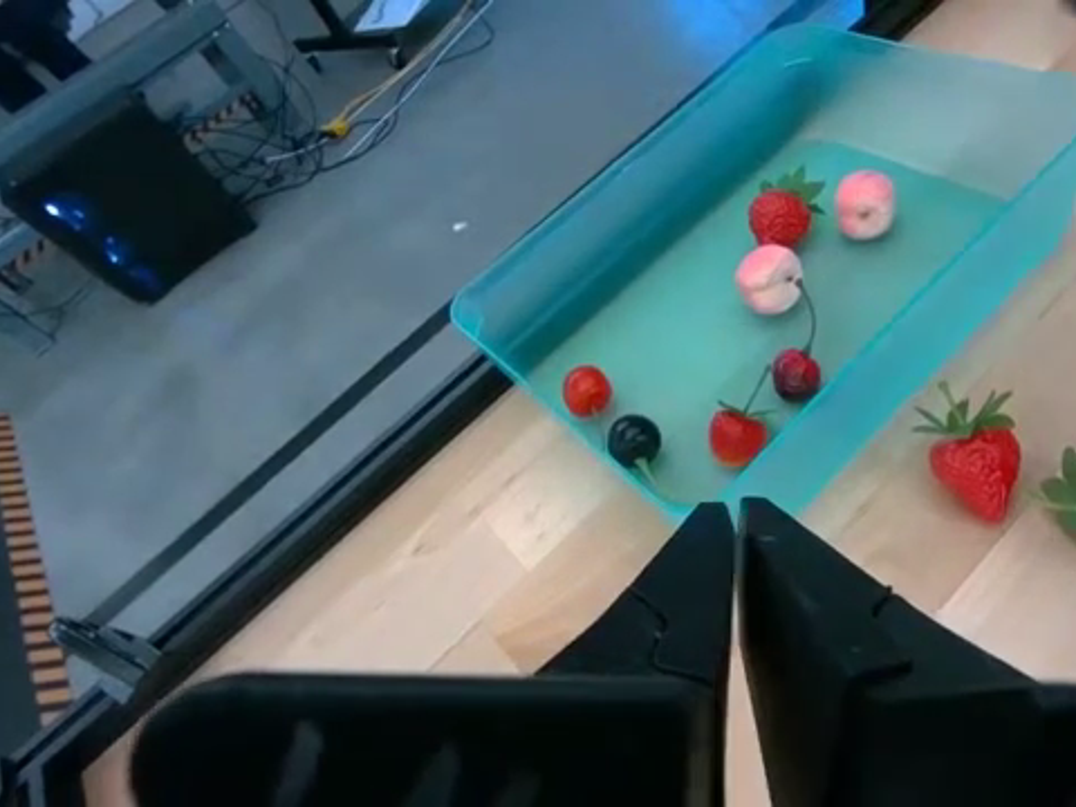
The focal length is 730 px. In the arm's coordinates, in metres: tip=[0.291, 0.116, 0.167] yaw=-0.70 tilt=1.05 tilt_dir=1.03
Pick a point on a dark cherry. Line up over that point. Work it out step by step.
Dark cherry: pixel (633, 438)
Going straight down, the gripper lands at: (819, 791)
Offset right in the picture ≈ -0.061 m
Offset up in the picture ≈ 0.146 m
Picture right, in the arm's axes = (cos(yaw), sin(yaw)) = (cos(-0.70), sin(-0.70)) = (0.765, -0.644)
Picture up, in the arm's axes = (-sin(yaw), cos(yaw)) = (0.644, 0.765)
Move = offset right × picture right + offset up × picture up = -0.061 × (0.765, -0.644) + 0.146 × (0.644, 0.765) = (0.047, 0.151) m
Target = tip + move = (0.291, 0.116) + (0.047, 0.151) = (0.338, 0.267) m
Length of the move = √(0.047² + 0.151²) = 0.158 m
Lined up before the move (within 0.02 m)? 0.158 ≥ 0.02, so no
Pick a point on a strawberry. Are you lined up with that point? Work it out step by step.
Strawberry: pixel (978, 451)
Going straight down, the gripper lands at: (819, 791)
Offset right in the picture ≈ 0.077 m
Offset up in the picture ≈ 0.104 m
Picture right, in the arm's axes = (cos(yaw), sin(yaw)) = (cos(-0.70), sin(-0.70)) = (0.765, -0.644)
Picture up, in the arm's axes = (-sin(yaw), cos(yaw)) = (0.644, 0.765)
Move = offset right × picture right + offset up × picture up = 0.077 × (0.765, -0.644) + 0.104 × (0.644, 0.765) = (0.126, 0.030) m
Target = tip + move = (0.291, 0.116) + (0.126, 0.030) = (0.417, 0.146) m
Length of the move = √(0.126² + 0.030²) = 0.130 m
Lined up (within 0.02 m)? 0.130 ≥ 0.02, so no
